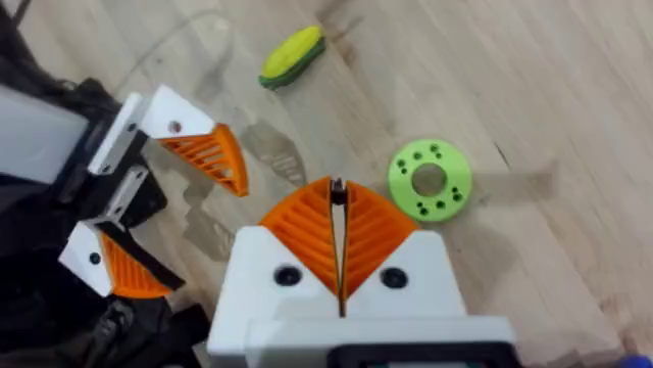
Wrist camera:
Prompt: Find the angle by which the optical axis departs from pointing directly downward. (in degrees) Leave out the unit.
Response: 12

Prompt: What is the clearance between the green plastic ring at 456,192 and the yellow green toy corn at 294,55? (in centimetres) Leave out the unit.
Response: 14

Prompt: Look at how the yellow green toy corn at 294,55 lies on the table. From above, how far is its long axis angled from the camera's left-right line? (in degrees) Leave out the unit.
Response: 44

